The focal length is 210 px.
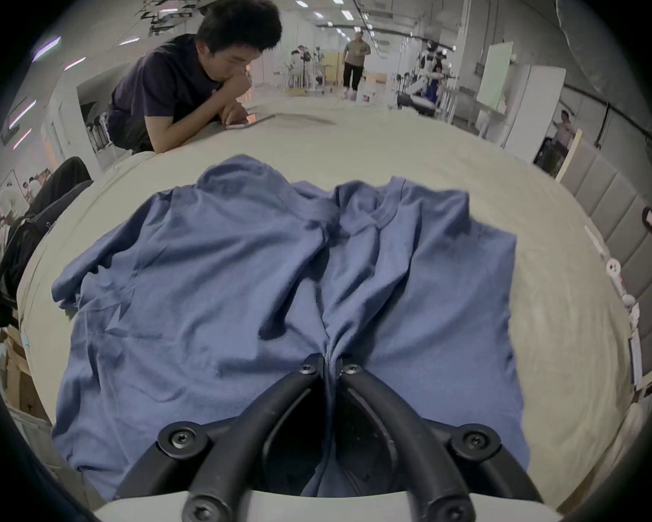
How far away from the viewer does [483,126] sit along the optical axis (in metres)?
2.594

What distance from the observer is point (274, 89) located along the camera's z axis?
13.504 feet

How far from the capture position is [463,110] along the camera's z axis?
3.249 metres

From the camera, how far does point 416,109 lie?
2662 mm

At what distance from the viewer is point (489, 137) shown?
8.422 ft

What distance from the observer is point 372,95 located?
12.080 ft

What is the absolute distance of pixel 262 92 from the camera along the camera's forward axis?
3.970m

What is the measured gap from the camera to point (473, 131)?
9.511 ft
